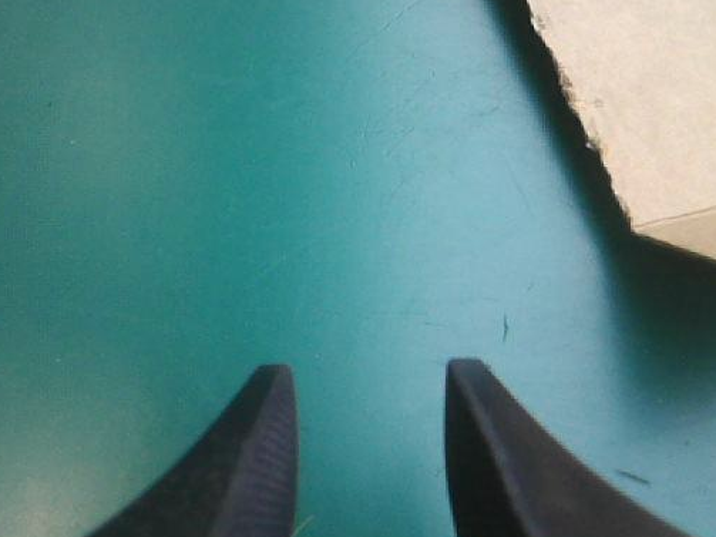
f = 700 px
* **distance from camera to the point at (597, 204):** 22.0 centimetres.
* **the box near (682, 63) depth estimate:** 22.9 centimetres.
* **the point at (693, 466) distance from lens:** 19.5 centimetres.
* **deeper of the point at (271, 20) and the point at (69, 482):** The point at (271, 20).
